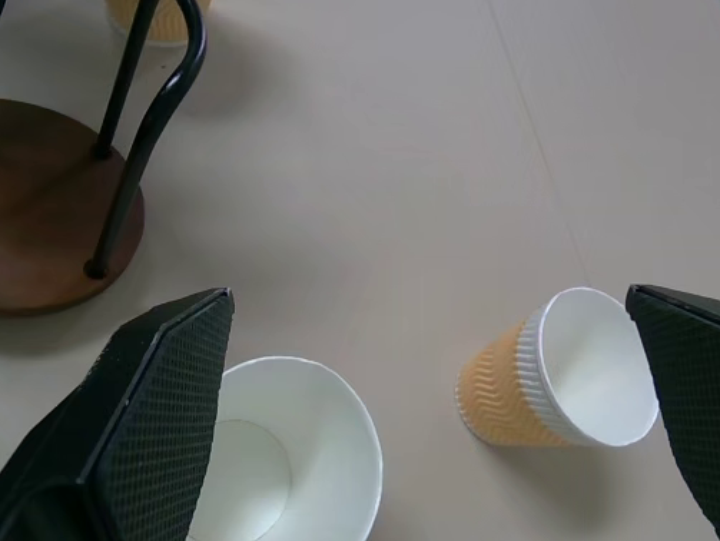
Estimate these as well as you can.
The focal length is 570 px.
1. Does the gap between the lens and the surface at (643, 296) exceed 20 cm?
No
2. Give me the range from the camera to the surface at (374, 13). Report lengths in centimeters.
40.5 cm or so.
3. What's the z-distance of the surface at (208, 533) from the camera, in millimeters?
Looks like 247 mm.
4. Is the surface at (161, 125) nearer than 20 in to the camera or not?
Yes
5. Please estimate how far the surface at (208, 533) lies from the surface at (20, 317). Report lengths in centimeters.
Just about 12.2 cm.
